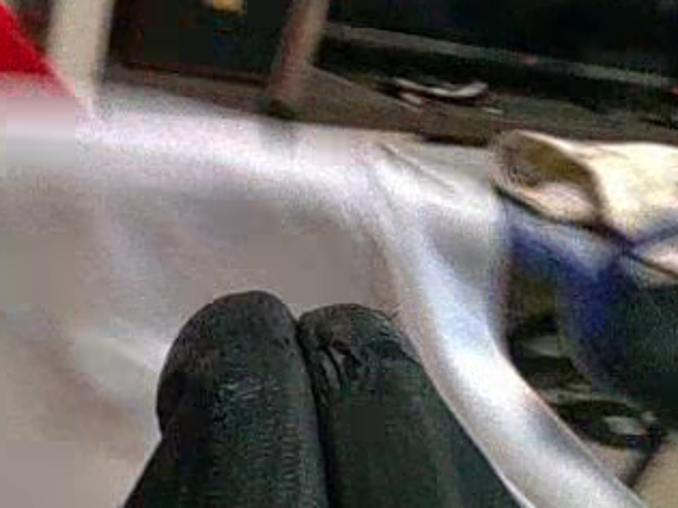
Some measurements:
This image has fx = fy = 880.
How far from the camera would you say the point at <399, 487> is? Around 2.5 inches.
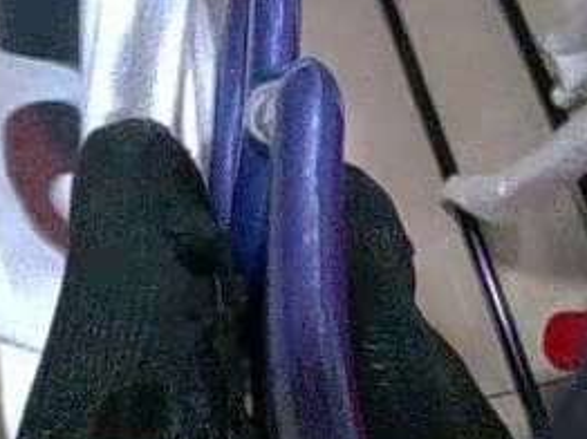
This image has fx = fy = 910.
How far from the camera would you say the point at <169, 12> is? Around 4.2 inches.
